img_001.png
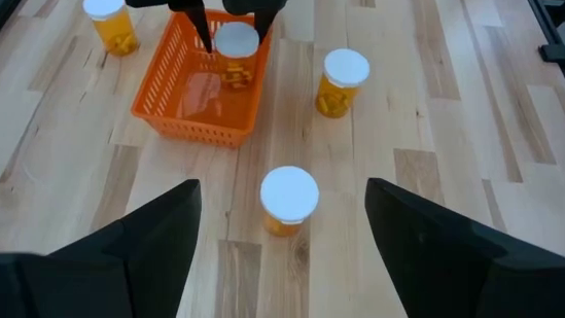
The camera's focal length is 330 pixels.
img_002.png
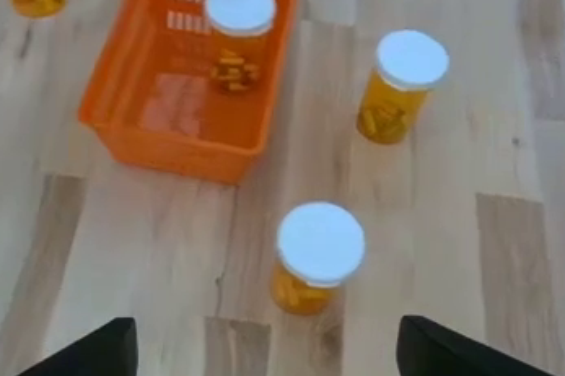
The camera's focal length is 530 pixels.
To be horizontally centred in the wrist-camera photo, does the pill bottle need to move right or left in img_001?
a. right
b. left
a. right
